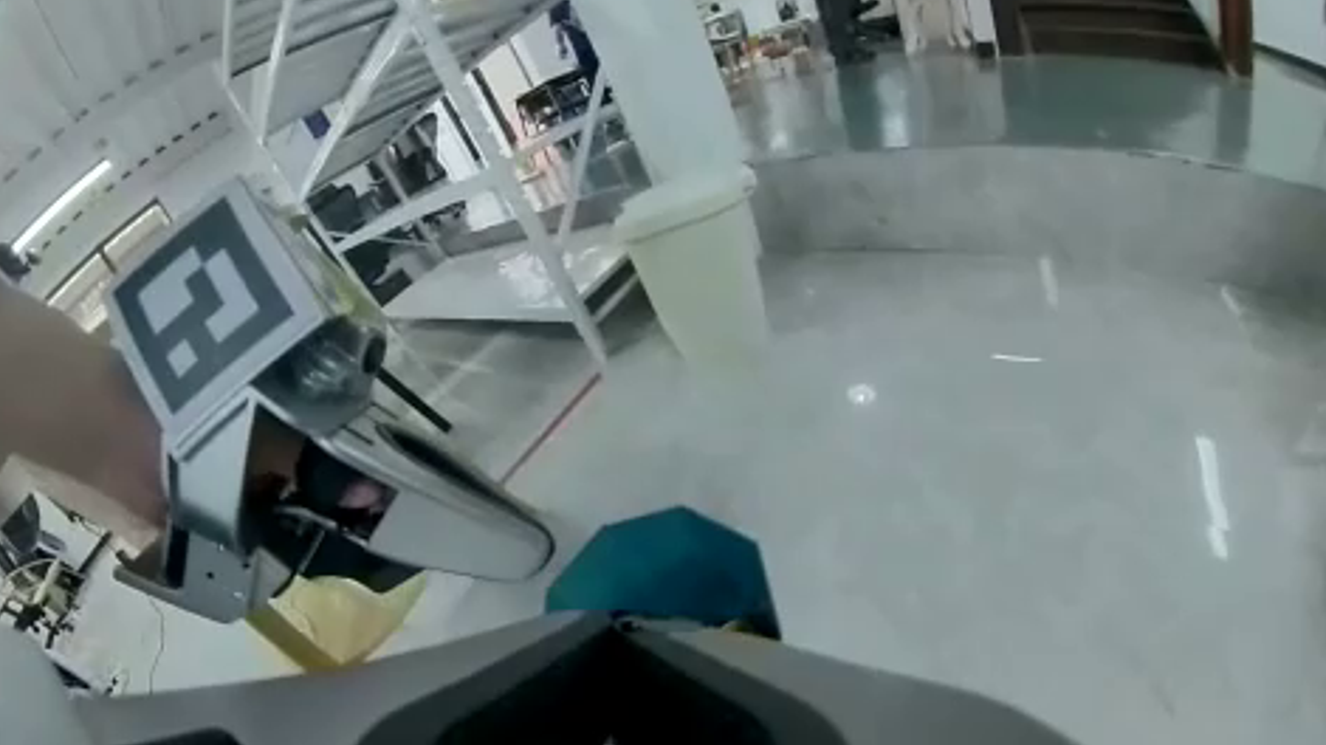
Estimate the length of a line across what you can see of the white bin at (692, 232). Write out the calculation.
Real size ≈ 27.3 cm
Opposite edges: (639, 275), (757, 265)
Size in pixels = √((757 − 639)² + (275 − 265)²) = 118 px
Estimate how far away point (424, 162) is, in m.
3.210
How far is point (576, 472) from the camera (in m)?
0.987
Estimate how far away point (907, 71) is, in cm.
157.1
